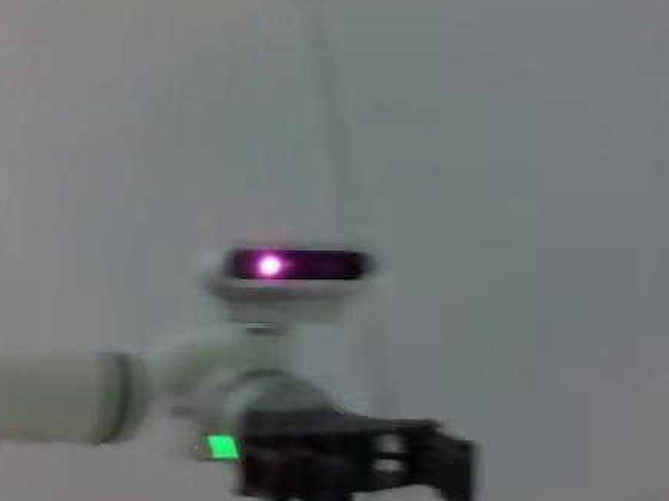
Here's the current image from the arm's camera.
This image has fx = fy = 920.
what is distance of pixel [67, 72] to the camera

approximately 85.0cm

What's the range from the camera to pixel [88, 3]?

approximately 85.5cm

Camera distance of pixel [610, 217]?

approximately 84.2cm

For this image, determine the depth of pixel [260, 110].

approximately 84.9cm

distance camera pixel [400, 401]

approximately 83.2cm

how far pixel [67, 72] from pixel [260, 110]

approximately 17.7cm

